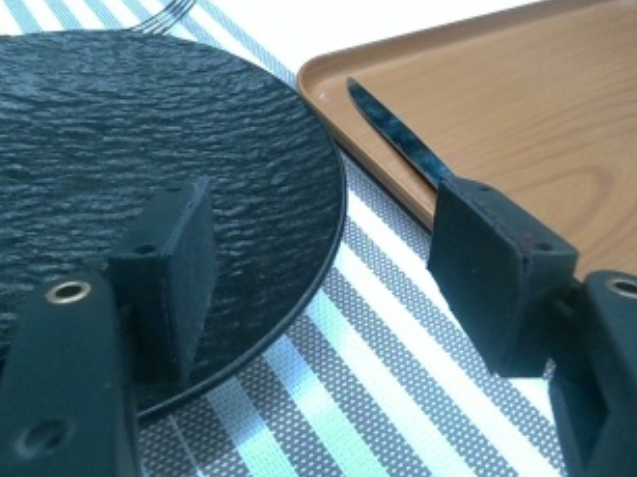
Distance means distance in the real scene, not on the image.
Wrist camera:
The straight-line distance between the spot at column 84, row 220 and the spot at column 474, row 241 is 17.5 cm.
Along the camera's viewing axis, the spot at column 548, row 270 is 8.0 cm out.
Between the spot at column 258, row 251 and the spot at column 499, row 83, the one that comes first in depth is the spot at column 258, row 251.
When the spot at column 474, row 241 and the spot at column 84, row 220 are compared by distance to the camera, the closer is the spot at column 474, row 241.
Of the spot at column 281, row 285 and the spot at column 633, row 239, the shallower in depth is the spot at column 281, row 285.
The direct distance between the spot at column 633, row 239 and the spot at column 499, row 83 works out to 13.7 cm.
